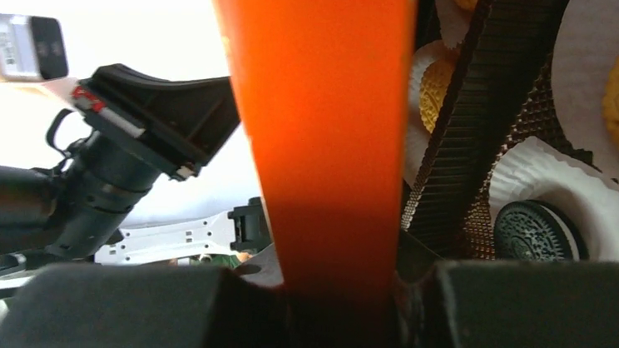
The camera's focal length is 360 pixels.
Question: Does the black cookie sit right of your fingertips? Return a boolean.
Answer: true

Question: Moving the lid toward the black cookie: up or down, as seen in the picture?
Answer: down

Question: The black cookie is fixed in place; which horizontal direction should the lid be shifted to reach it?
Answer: right

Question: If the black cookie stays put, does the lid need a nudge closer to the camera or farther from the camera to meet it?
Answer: farther

